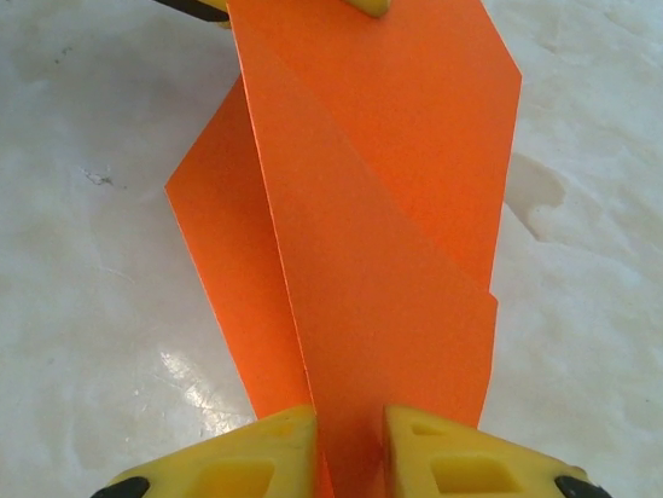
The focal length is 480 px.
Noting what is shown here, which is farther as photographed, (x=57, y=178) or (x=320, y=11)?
(x=57, y=178)

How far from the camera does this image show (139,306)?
0.406 ft

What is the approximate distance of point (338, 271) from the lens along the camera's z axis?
93 millimetres

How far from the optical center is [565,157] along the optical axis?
163 millimetres

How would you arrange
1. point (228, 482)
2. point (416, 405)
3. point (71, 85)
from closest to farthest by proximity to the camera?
1. point (228, 482)
2. point (416, 405)
3. point (71, 85)

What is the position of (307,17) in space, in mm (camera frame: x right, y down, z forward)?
(-5, -48, 98)

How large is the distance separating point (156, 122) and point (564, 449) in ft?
0.494

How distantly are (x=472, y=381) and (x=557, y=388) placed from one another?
0.026 metres

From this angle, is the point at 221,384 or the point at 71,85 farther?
the point at 71,85

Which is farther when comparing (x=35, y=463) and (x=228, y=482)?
(x=35, y=463)

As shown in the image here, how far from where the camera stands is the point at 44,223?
0.133 metres

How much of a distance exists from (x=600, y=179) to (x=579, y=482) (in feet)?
0.419

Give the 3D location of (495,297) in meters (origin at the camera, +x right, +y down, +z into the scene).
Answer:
(0.046, 0.014, 0.132)

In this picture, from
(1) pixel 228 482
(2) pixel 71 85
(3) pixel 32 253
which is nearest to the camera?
(1) pixel 228 482

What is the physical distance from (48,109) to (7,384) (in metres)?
0.087

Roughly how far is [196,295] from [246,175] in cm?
3.8

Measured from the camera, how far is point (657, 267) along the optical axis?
14.4 cm

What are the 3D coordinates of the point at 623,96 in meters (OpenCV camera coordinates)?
(0.116, -0.061, 0.182)

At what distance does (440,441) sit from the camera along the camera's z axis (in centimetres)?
7.3

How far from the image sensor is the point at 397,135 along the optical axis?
114 millimetres

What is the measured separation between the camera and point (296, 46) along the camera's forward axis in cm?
9.5

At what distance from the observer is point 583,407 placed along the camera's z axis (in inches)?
4.73
